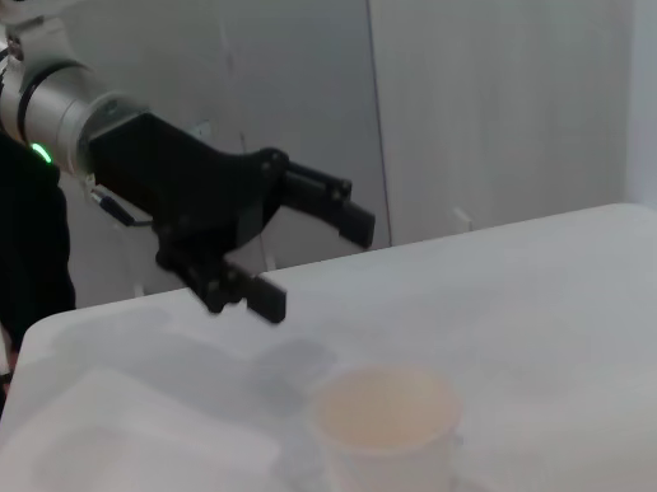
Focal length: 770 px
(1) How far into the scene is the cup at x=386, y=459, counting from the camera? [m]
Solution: Estimated at 0.341 m.
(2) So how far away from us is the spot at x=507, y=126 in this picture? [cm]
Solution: That's 128.1 cm.
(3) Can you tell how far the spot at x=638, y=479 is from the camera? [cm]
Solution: Depth: 42.3 cm.
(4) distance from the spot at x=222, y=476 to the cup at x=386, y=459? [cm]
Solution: Straight line: 15.4 cm.
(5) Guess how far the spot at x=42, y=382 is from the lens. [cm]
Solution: 58.1 cm, roughly.
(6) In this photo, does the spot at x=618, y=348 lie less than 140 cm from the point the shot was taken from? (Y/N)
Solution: Y
